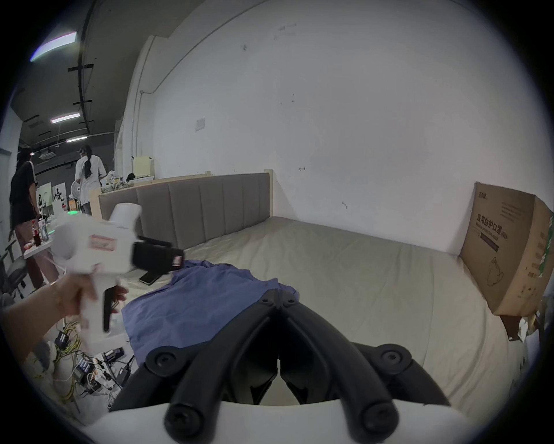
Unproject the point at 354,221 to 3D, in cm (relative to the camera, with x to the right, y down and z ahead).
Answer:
(53.0, -0.8, 103.6)

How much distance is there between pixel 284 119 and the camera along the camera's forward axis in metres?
1.114

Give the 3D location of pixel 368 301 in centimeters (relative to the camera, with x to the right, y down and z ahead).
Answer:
(29.2, 25.3, 43.3)

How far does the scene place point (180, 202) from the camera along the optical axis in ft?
2.282

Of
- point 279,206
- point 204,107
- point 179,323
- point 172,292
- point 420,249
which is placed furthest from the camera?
point 204,107

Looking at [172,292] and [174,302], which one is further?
[172,292]

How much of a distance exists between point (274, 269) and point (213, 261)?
0.889ft

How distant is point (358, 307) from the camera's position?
416mm

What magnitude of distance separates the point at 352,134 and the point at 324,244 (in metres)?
0.724

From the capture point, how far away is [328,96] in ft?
2.905

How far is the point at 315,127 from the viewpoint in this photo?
1011 millimetres

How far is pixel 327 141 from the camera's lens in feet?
3.272

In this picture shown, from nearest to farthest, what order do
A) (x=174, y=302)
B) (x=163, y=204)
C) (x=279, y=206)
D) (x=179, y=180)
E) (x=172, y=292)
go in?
(x=174, y=302) → (x=172, y=292) → (x=163, y=204) → (x=179, y=180) → (x=279, y=206)

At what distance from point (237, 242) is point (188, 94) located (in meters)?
2.392

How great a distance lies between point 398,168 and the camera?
78.7 centimetres

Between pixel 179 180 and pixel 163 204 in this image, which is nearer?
pixel 163 204

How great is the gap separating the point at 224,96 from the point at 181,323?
75.64 inches

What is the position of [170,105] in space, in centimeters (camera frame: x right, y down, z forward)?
(-185.1, -204.1, 200.1)

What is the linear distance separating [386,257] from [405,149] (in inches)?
25.80

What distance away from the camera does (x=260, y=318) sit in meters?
0.074

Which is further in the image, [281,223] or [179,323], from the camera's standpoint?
[281,223]

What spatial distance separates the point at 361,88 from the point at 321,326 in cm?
126.1

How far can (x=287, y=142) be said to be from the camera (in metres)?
1.158
